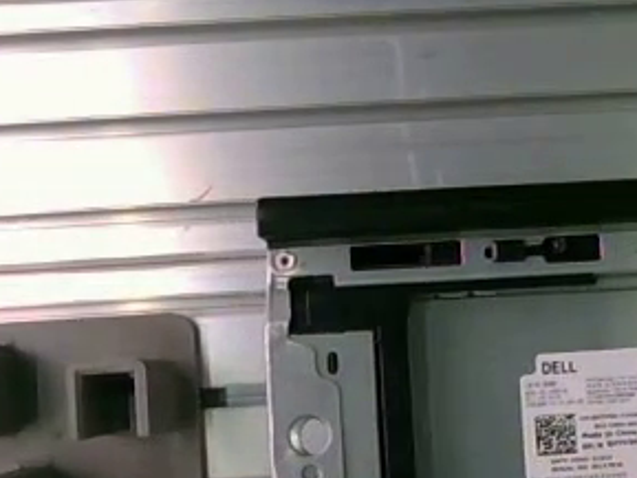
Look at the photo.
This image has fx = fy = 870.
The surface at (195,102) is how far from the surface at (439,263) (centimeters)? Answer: Looks like 21.7 cm.
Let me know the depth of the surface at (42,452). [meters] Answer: It's roughly 0.378 m from the lens.
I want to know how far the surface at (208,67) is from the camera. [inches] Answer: Roughly 15.8 in.
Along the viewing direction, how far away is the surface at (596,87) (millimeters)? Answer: Roughly 383 mm.
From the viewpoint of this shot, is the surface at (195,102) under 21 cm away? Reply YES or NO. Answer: NO
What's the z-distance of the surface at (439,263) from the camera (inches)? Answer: Around 8.2 in.
